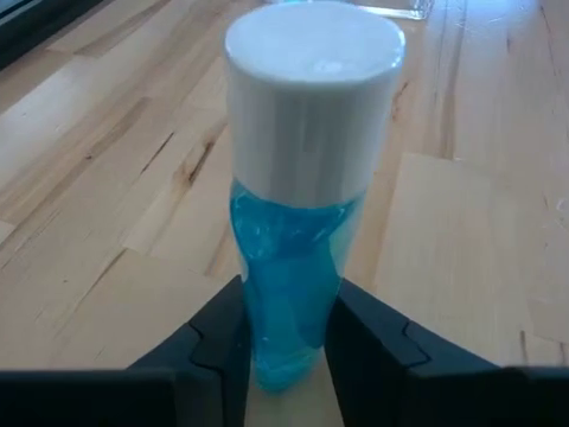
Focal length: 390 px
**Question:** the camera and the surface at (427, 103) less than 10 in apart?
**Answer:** yep

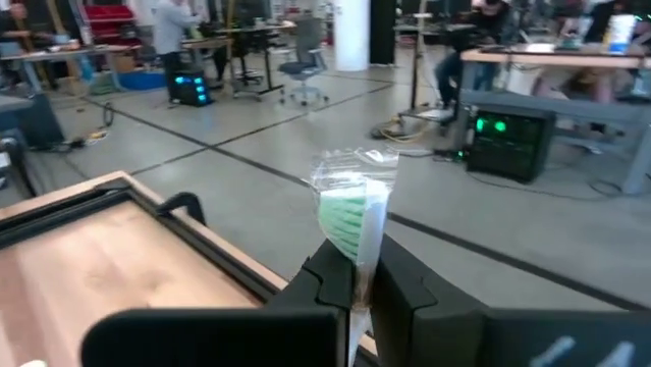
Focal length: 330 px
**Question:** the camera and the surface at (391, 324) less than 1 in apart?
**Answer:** nope

